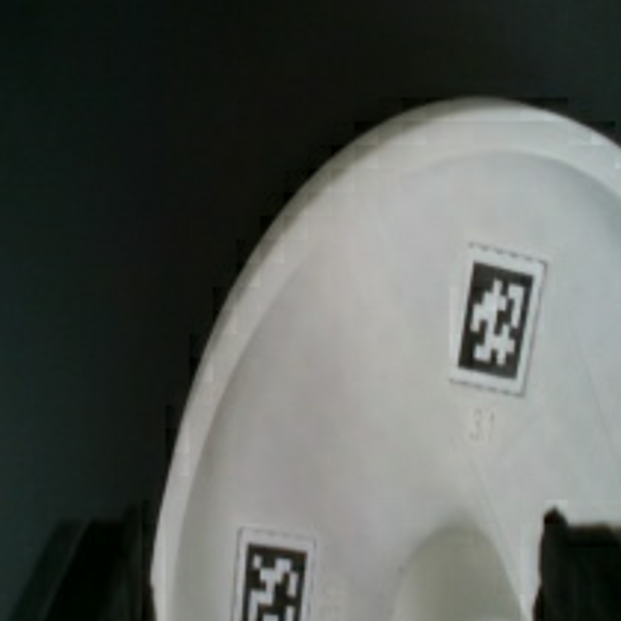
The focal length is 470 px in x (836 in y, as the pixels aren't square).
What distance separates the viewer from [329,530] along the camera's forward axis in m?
0.154

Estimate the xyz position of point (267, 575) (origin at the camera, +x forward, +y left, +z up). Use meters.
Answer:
(0.155, 0.014, -0.049)

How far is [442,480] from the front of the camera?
154mm

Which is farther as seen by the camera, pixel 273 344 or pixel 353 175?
pixel 273 344

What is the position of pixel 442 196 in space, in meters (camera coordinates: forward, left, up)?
(0.136, -0.038, 0.019)

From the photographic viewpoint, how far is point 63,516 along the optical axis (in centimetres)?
15.3

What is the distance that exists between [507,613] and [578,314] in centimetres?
5.6

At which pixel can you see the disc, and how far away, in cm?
[377, 306], 14.1 cm

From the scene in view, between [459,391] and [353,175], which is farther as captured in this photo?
[459,391]

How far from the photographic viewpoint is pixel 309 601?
15.8 centimetres

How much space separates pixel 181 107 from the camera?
13.3cm

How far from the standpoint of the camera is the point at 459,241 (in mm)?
139

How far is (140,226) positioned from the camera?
5.44 inches

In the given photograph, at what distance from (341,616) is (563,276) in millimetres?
95

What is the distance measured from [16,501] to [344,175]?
0.120 m

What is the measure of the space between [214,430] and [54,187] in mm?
60

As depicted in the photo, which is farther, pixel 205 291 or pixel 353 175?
pixel 205 291

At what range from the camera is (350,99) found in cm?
13.6
